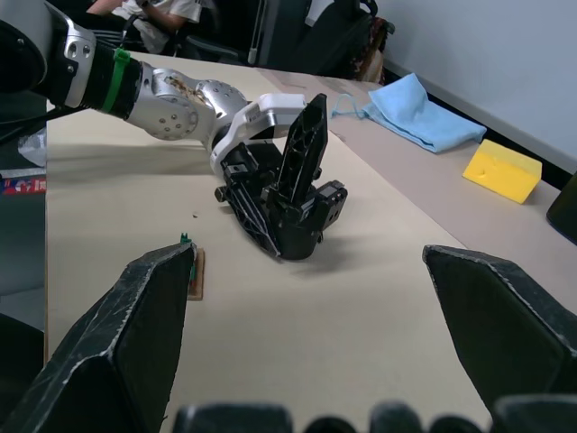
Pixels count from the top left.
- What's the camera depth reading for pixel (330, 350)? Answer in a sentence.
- The depth is 230 millimeters.
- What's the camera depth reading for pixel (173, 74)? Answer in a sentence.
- The depth is 332 millimeters.
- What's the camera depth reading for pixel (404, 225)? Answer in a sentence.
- The depth is 389 millimeters.
